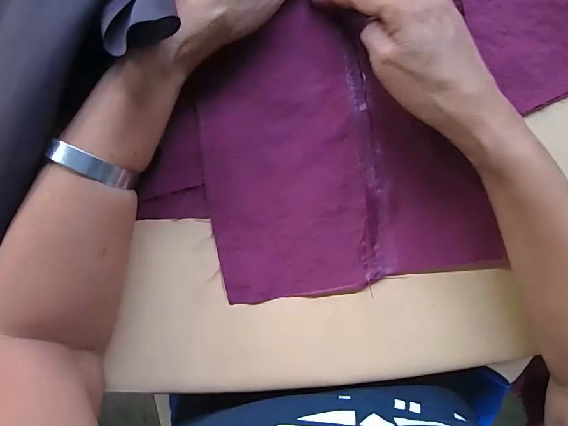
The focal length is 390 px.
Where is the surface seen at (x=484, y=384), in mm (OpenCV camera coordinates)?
(214, 175, 343)

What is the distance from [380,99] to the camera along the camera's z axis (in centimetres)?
21.9

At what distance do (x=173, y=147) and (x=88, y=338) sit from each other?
12.1 cm

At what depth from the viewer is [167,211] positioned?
22.5 cm

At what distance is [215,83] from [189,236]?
0.09 m

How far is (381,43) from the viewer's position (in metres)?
0.18

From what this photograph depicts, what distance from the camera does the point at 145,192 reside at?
0.22 m

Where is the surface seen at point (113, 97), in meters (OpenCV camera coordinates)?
(-0.083, -0.059, 0.172)

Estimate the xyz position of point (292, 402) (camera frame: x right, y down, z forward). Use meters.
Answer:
(0.005, 0.116, 0.220)

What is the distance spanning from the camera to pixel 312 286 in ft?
0.74

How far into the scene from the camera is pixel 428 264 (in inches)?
8.92

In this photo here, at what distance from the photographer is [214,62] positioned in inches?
8.57

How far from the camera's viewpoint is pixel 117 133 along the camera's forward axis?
176 mm

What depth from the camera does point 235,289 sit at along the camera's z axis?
22.7 cm
